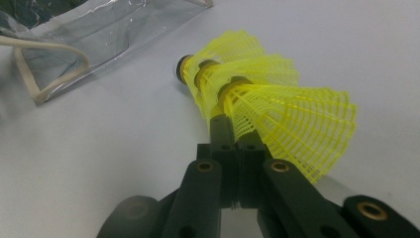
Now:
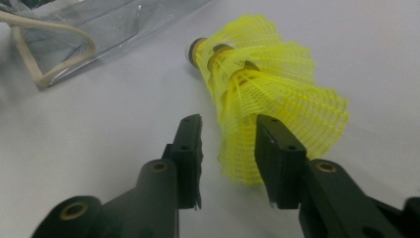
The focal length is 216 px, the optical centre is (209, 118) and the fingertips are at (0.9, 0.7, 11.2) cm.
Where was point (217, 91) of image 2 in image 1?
[206, 106]
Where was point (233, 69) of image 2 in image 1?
[220, 84]
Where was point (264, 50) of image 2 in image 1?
[250, 63]
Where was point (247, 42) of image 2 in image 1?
[232, 56]
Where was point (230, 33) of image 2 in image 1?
[215, 49]
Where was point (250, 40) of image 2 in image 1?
[235, 54]
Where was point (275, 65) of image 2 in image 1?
[261, 77]
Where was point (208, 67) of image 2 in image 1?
[195, 83]
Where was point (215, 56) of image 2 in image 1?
[202, 71]
